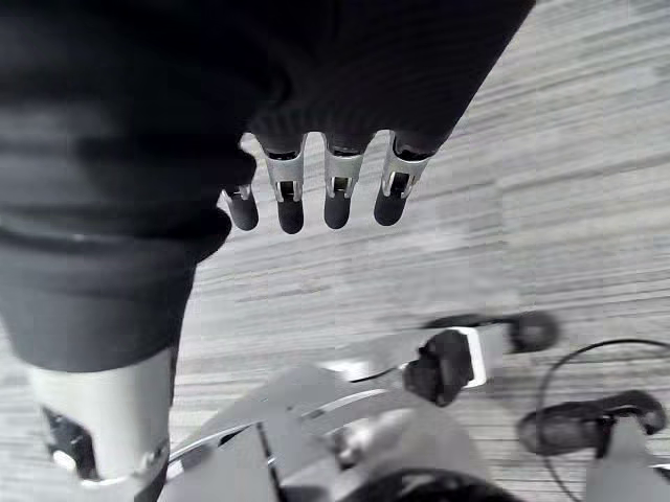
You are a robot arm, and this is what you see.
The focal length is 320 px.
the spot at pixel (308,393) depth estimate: 19.4 cm
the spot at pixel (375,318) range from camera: 56.6 cm
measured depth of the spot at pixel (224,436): 16.3 cm
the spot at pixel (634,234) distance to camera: 44.5 cm
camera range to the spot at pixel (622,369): 44.0 cm
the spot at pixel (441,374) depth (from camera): 39.3 cm
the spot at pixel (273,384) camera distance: 22.3 cm
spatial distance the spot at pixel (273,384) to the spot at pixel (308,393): 3.9 cm
